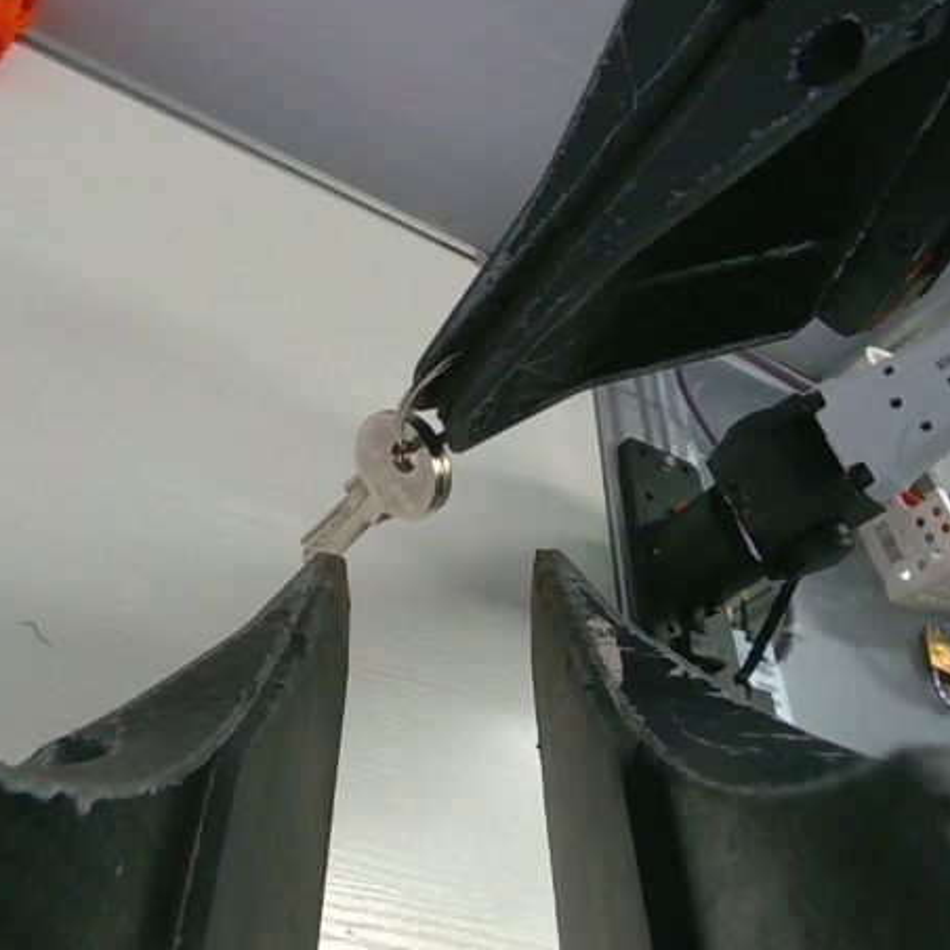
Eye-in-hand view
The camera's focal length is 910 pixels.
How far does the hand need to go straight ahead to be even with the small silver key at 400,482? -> 0.015 m
